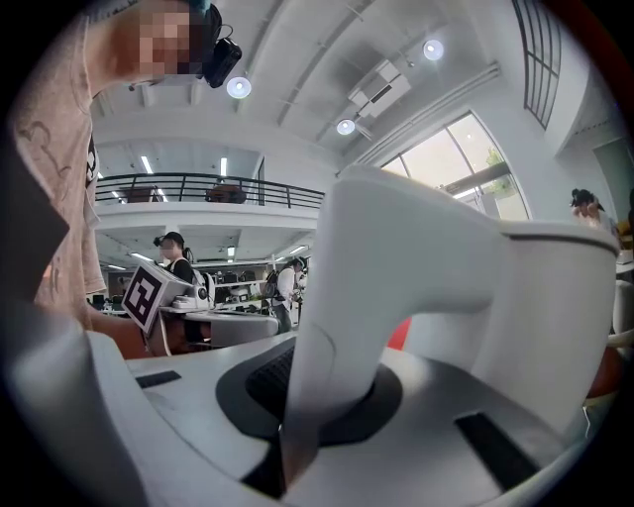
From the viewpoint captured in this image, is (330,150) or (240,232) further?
(330,150)

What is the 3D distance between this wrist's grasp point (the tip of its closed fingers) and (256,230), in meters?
3.289

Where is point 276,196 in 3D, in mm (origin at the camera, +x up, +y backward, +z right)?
(1306, -3316, -951)

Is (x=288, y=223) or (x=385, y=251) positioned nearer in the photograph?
(x=385, y=251)

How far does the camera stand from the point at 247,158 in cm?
404.0

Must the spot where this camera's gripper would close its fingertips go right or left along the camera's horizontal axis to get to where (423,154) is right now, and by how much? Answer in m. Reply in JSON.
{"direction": "right", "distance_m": 2.846}

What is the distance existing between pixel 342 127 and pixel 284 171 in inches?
73.97

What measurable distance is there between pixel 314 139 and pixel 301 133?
463mm

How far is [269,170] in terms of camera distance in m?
3.504

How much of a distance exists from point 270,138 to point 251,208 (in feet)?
8.078

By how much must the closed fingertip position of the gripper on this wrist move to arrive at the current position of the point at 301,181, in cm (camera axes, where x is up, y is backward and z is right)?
(200.1, -377.6, -42.8)

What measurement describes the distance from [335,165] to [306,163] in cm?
104.0

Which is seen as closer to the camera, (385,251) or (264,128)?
(385,251)

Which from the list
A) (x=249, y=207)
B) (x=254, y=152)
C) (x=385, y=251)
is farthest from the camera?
(x=254, y=152)

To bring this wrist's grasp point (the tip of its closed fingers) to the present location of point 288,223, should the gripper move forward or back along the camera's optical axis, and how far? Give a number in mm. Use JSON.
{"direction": "forward", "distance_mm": 3085}

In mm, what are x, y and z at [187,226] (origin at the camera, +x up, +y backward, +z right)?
(466, -2172, -2338)

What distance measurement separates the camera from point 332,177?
4.415 meters

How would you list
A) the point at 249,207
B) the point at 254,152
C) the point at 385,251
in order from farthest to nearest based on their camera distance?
1. the point at 254,152
2. the point at 249,207
3. the point at 385,251

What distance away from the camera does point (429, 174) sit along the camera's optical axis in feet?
10.047

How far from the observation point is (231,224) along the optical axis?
2.576 meters

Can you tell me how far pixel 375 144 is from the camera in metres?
3.451

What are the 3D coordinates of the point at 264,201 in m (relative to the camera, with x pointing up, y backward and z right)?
(1.197, -3.314, -1.262)

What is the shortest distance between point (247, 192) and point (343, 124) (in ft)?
9.270

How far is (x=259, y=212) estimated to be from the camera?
2.823 m

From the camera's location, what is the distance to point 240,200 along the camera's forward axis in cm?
309.5

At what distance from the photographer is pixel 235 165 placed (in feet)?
13.720

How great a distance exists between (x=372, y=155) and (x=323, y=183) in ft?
5.691
